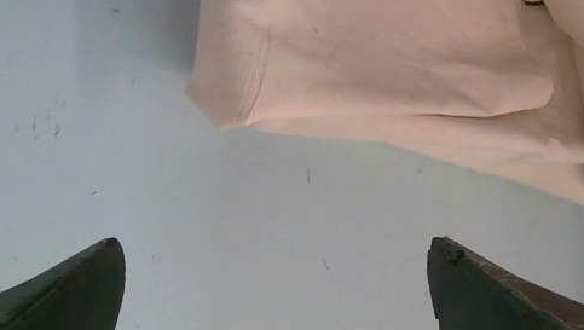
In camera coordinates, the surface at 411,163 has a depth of 43.2 centimeters.
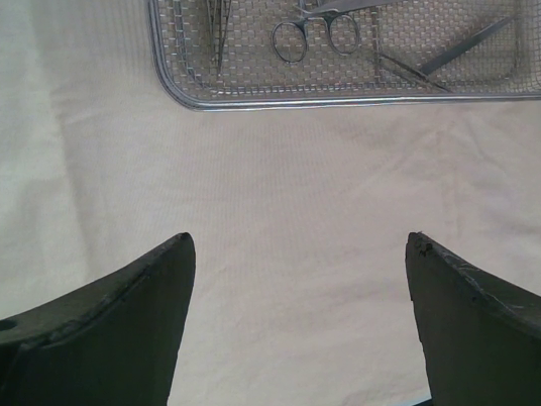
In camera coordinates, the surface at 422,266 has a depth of 12.5 centimeters.
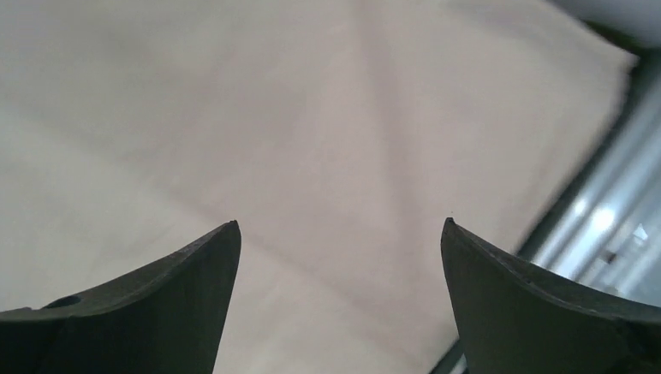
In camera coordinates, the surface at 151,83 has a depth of 29.2 centimeters.
